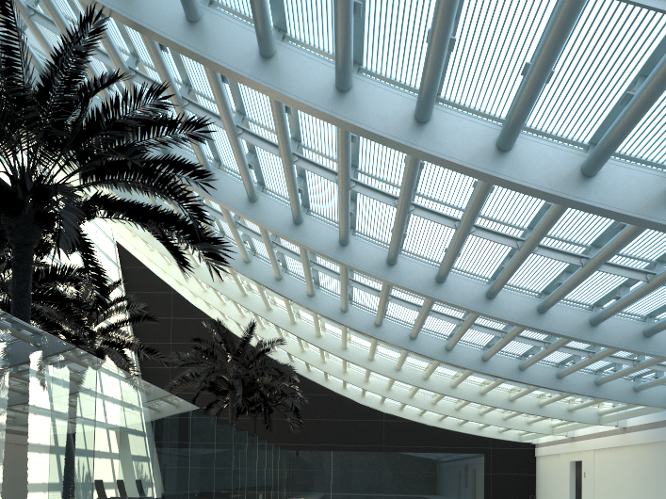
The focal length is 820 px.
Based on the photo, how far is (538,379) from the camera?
68.9 ft

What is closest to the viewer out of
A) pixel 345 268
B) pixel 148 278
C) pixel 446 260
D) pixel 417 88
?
pixel 417 88

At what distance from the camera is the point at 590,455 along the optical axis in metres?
30.1

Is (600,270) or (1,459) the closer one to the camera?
(1,459)

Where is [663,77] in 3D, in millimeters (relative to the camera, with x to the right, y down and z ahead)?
(2708, -1357, 7422)

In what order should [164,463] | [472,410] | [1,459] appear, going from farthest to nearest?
[472,410] > [164,463] > [1,459]

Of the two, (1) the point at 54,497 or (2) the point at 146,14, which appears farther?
(2) the point at 146,14

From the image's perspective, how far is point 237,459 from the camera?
20.7 metres

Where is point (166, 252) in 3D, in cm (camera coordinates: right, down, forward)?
(-568, 10, 2839)

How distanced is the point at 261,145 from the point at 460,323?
7.34m

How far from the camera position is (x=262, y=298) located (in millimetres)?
26189

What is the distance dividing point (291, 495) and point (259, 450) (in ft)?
39.6

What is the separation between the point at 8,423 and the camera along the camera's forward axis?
21.6ft

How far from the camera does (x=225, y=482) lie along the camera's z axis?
18518mm

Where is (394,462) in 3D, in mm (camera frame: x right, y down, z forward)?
(2906, 9760, 37324)

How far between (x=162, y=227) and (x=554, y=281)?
757 centimetres

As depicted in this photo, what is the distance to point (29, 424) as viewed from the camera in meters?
7.01

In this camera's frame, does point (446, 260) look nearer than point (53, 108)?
No

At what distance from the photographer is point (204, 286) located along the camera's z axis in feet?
111

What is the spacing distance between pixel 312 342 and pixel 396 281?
12.4m

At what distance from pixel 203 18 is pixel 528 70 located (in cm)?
396

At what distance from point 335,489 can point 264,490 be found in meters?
10.3

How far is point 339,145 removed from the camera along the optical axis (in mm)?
11338
